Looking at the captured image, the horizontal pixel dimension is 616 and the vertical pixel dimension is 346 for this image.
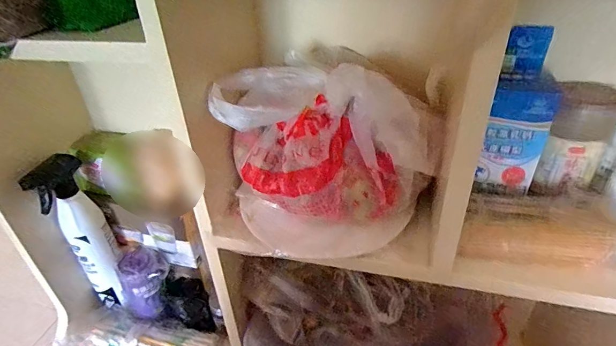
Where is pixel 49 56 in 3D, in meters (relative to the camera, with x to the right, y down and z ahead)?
(-0.299, -0.135, 0.438)

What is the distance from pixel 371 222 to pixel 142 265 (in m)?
0.421

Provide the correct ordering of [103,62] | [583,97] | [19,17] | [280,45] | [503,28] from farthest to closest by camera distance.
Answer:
[103,62] > [280,45] > [583,97] > [19,17] > [503,28]

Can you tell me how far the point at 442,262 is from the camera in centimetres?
34.8

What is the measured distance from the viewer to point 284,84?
375mm

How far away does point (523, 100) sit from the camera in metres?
0.366

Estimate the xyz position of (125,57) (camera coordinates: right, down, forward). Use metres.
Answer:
(-0.305, -0.194, 0.633)

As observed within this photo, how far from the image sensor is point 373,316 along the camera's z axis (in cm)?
44.5

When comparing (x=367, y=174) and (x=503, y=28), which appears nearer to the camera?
(x=503, y=28)

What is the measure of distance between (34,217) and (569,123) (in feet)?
2.206

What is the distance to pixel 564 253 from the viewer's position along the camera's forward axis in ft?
1.110

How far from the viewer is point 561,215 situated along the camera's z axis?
13.91 inches

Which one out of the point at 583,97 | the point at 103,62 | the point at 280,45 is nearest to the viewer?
the point at 583,97

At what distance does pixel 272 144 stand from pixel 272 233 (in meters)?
0.093

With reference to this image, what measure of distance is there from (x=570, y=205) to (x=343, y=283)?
0.245 meters

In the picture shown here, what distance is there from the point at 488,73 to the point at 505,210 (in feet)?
0.556

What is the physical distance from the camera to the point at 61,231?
57.0 cm

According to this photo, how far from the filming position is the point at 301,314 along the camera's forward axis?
1.473 ft

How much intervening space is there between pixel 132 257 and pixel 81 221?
0.095m

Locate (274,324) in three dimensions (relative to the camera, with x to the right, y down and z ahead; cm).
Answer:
(-4.1, 18.4, 46.2)

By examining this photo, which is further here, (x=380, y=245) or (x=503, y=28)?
(x=380, y=245)

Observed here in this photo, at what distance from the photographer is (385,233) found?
1.217 ft
